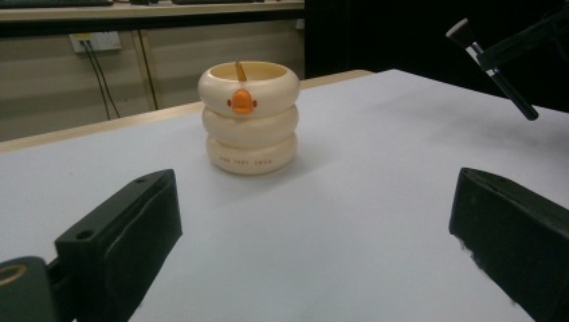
- From the camera's viewpoint, is the surface at (x=447, y=134) closer in than the cream ringed cup at (x=248, y=122)?
- Nope
- Say which is more distant from the camera: the surface at (x=180, y=149) or the surface at (x=287, y=248).
- The surface at (x=180, y=149)
- Hey, which is nearer the camera, the surface at (x=511, y=154) or the surface at (x=240, y=222)?
- The surface at (x=240, y=222)
- Give me the depth of the surface at (x=408, y=18).
- 116.9 cm
- How far is the surface at (x=192, y=222) from me, looking through this camera?
- 24.9 cm
- dist the cream ringed cup at (x=248, y=122) to the surface at (x=447, y=134)?
- 28.7 cm
- The surface at (x=240, y=222) to the surface at (x=287, y=248), how far?
- 4.9 cm
